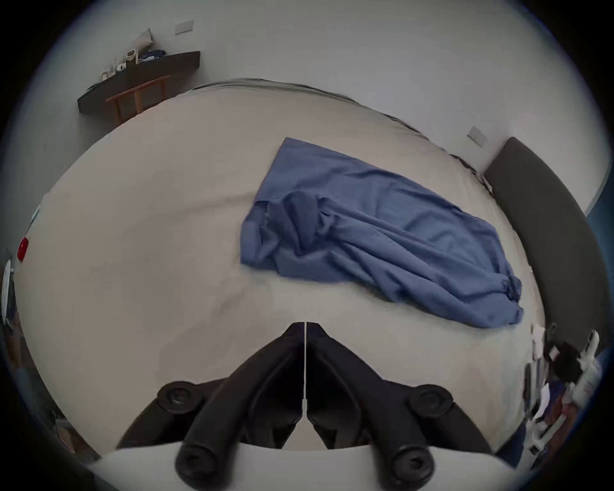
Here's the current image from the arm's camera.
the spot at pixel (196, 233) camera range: 144 millimeters
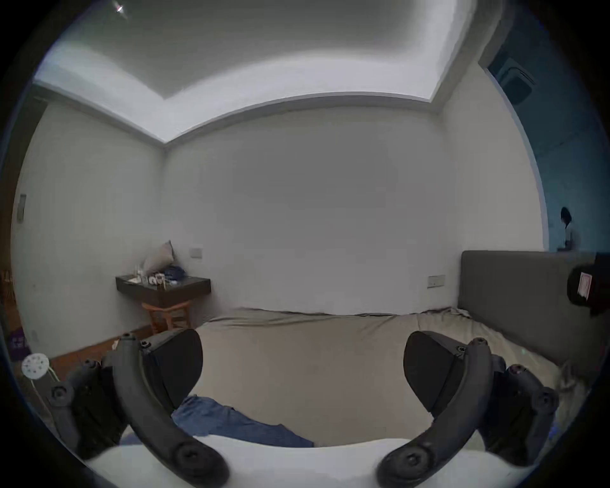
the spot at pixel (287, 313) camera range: 1387 millimeters
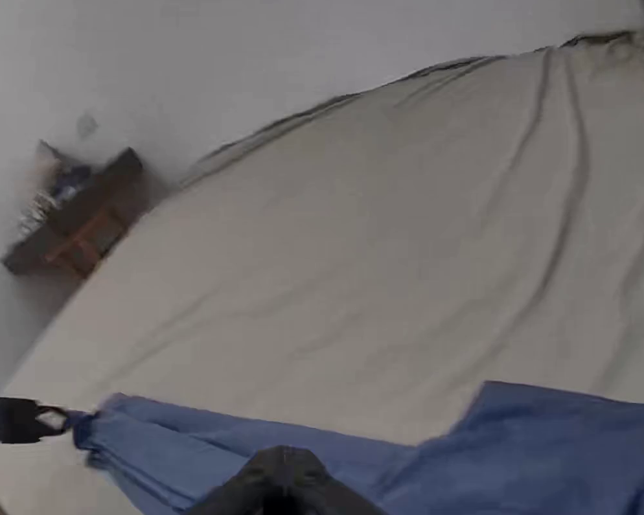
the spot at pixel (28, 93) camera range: 1491 millimeters
